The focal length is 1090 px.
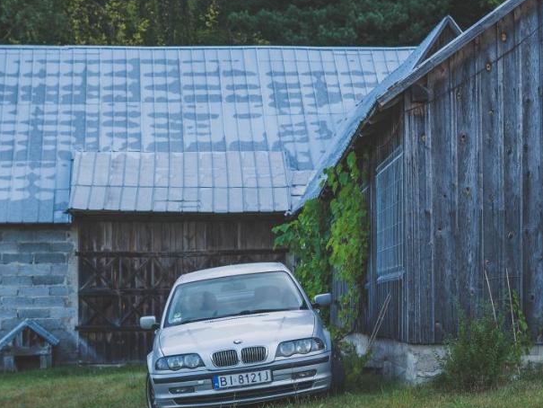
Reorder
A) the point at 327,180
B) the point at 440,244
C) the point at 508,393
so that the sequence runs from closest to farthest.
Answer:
the point at 508,393, the point at 440,244, the point at 327,180

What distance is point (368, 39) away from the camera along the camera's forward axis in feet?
111

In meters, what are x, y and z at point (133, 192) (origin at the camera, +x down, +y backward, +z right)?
(-0.21, -21.25, -2.65)

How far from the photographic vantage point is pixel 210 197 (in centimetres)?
2135

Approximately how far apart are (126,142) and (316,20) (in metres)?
12.1

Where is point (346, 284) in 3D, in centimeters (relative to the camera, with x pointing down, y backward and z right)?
(123, -1659, 115)

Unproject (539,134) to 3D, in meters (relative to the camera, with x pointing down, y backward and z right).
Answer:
(-0.80, -12.47, 3.09)

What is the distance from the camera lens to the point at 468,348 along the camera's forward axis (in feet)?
35.9

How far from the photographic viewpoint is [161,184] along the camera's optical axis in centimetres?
2160

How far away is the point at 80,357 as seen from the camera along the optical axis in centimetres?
2117

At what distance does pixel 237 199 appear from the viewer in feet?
69.9

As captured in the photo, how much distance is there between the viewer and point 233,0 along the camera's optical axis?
122 feet

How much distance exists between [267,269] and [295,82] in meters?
12.2

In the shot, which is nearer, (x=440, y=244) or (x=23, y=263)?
(x=440, y=244)

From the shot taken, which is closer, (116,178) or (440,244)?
(440,244)

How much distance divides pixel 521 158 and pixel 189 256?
1037 centimetres

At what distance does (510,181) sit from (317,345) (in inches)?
118

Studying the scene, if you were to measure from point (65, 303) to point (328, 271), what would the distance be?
253 inches

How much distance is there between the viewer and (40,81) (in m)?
24.6

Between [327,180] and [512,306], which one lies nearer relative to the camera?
[512,306]

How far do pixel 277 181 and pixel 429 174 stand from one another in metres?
9.66

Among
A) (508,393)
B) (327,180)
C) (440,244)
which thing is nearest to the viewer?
(508,393)

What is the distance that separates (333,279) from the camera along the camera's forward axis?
17493 mm
